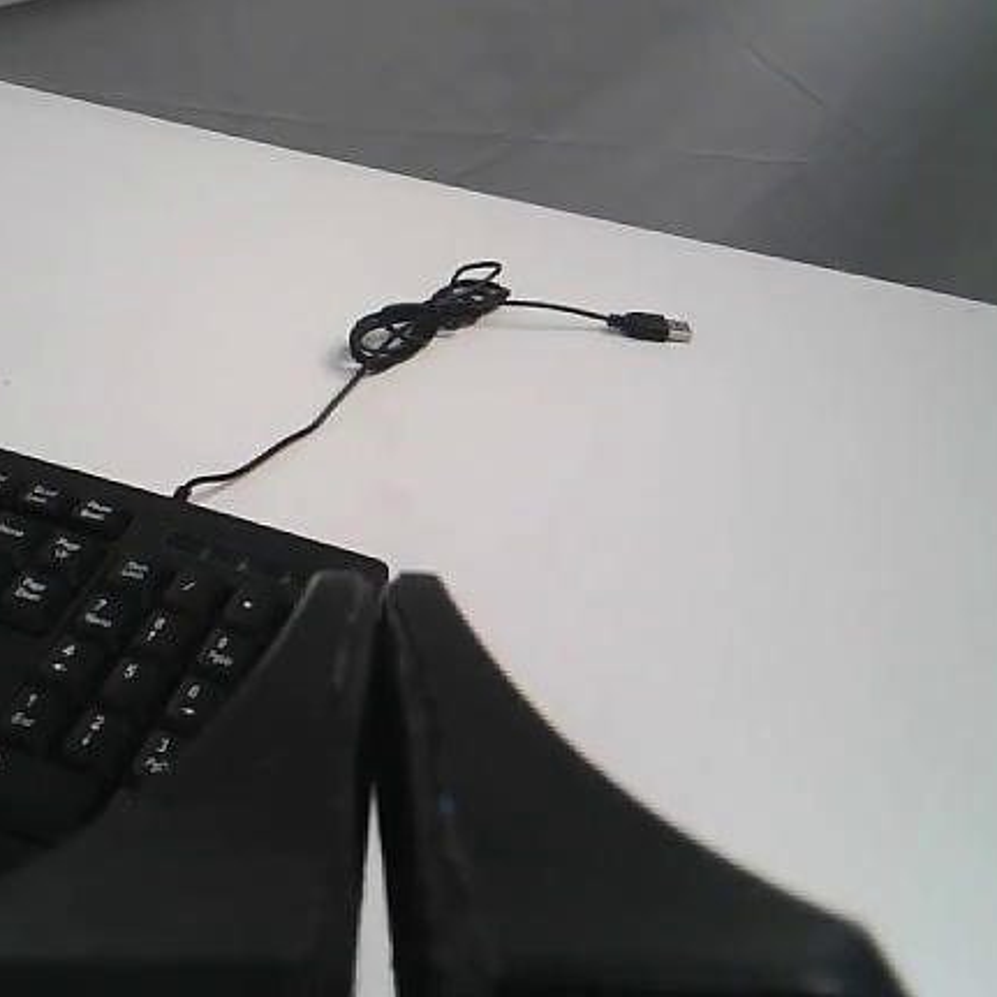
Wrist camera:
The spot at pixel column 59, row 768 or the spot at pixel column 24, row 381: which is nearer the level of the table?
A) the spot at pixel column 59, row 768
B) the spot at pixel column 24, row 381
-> B
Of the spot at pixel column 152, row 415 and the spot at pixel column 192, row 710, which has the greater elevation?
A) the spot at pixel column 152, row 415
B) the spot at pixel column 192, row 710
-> B
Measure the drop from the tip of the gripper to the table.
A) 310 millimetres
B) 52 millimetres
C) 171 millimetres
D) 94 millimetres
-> C
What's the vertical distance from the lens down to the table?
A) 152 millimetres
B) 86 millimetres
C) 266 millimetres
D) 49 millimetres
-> C
